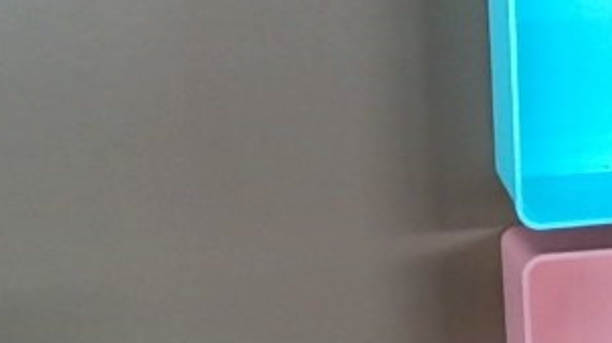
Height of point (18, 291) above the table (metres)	0.00
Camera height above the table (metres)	0.57
